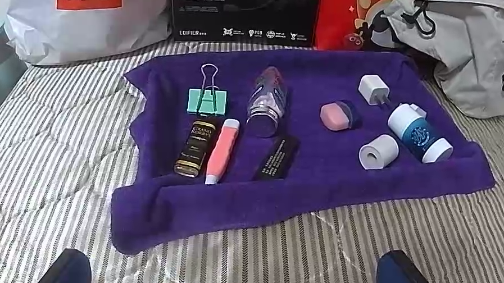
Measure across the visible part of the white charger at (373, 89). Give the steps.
Physical span ≈ 4.3 cm
Edges: (362, 75), (384, 103)
Apparent span = sqrt((384 - 362)^2 + (103 - 75)^2) = 36 px
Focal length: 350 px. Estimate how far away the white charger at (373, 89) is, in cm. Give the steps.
Distance = focal length * physical span / apparent span = 350 * 4.3 / 36 = 41.8 cm
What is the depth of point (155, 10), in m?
0.452
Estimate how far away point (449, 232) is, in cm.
27.9
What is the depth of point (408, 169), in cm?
28.5
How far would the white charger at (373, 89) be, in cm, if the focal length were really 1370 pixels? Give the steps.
Distance = focal length * physical span / apparent span = 1370 * 4.3 / 36 = 163.6 cm
